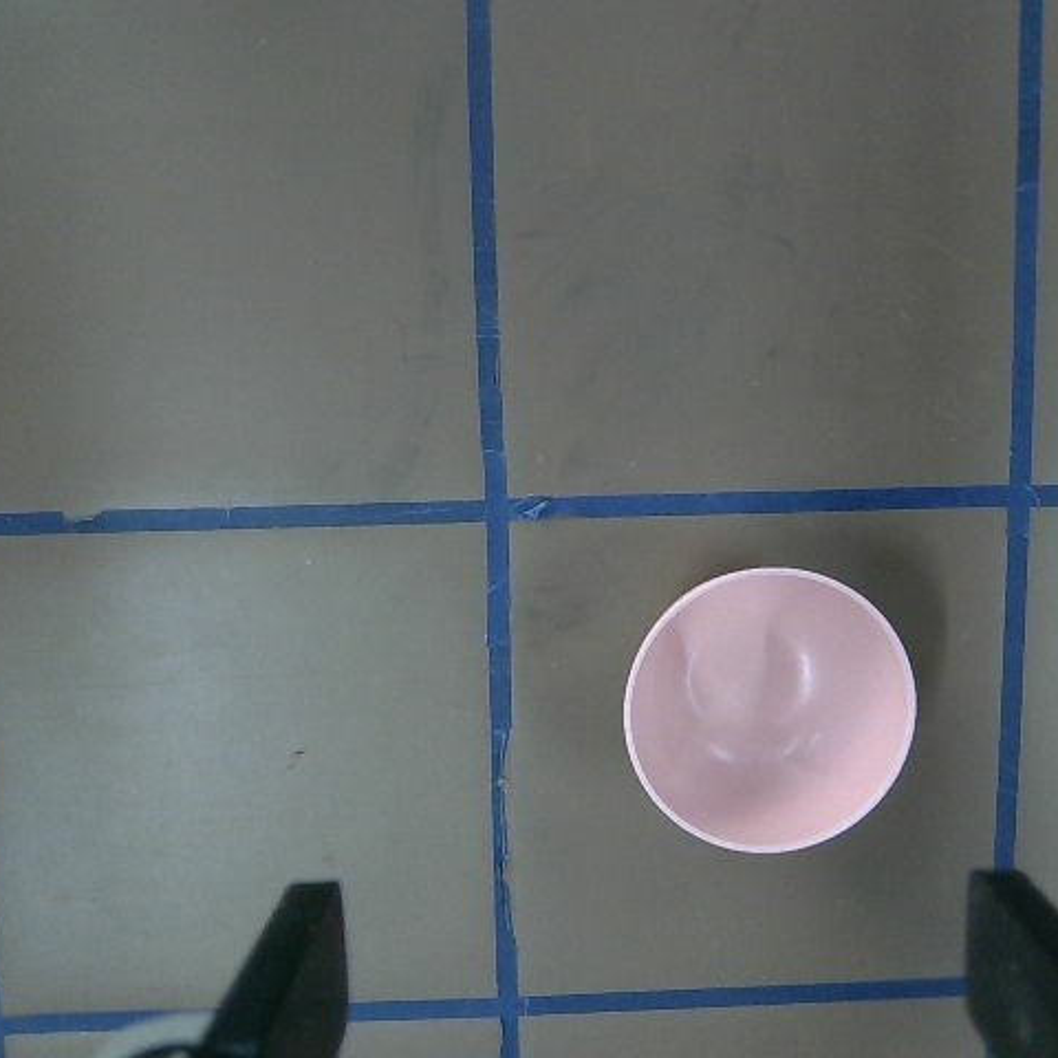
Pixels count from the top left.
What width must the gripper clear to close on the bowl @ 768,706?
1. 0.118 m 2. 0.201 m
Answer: 1. 0.118 m
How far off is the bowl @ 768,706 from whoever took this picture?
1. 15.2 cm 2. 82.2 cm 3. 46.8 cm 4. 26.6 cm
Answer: 3. 46.8 cm
